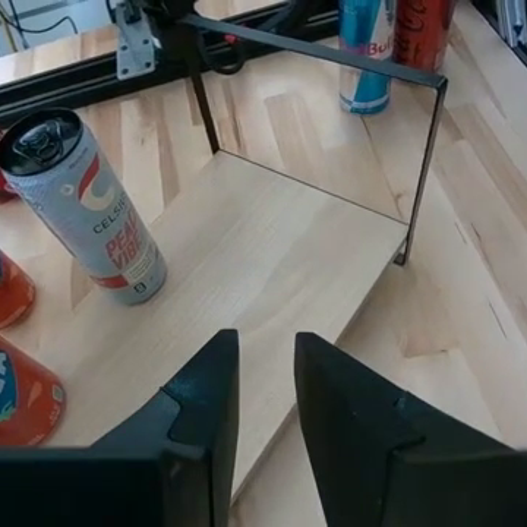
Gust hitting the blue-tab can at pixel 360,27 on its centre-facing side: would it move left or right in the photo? Right
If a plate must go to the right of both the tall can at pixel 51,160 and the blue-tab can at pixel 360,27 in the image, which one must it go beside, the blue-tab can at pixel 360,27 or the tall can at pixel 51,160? The blue-tab can
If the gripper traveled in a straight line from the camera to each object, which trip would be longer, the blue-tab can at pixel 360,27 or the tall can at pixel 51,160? The blue-tab can
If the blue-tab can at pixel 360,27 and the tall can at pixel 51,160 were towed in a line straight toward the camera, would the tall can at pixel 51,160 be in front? Yes
